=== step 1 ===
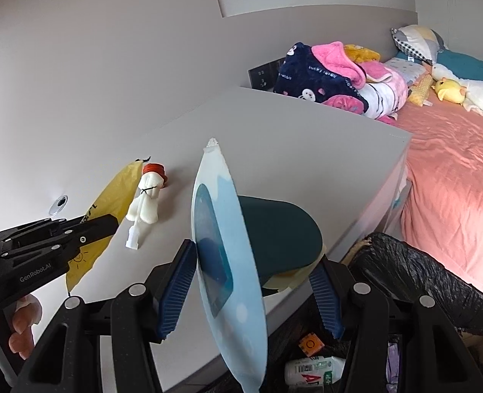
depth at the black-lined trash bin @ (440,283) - 229 millimeters.
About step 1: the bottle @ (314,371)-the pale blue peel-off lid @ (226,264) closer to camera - The pale blue peel-off lid.
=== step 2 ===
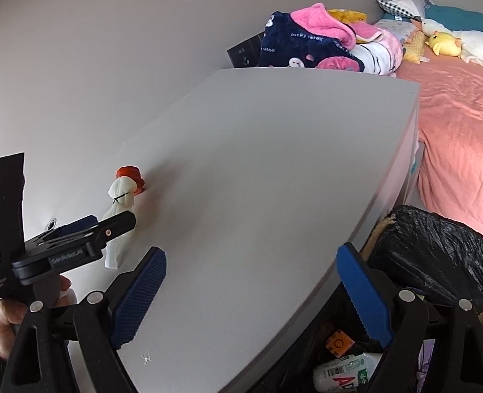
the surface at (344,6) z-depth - 796 millimeters.
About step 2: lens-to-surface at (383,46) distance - 573 millimeters.
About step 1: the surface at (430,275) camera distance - 245 millimeters.
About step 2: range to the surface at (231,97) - 400 millimeters.
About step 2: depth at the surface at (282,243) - 184 millimeters.
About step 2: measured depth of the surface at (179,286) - 193 millimeters.
